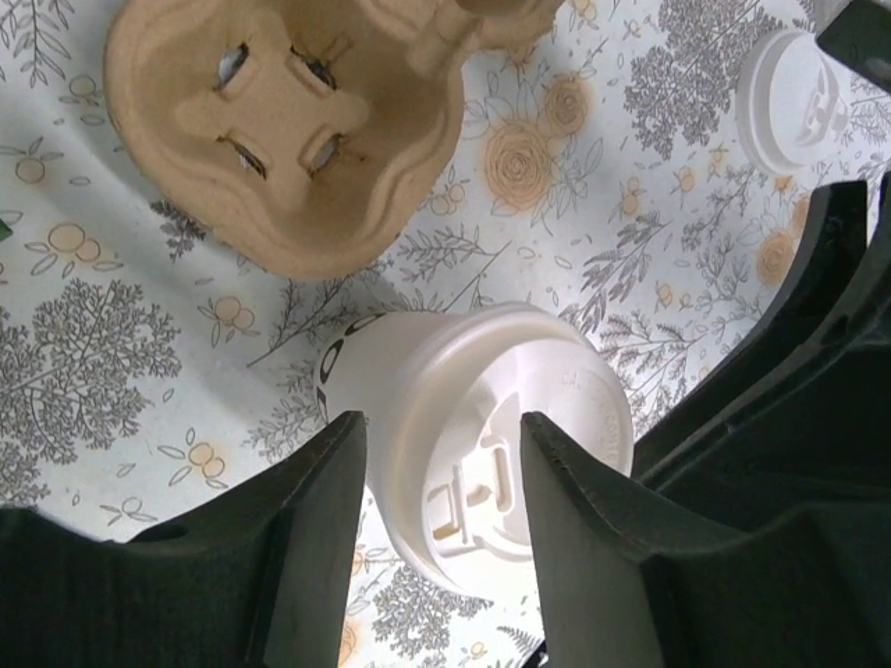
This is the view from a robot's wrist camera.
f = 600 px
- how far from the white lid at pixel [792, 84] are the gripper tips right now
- That's about 0.346 m.
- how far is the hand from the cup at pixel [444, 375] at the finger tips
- About 0.012 m from the cup at pixel [444, 375].
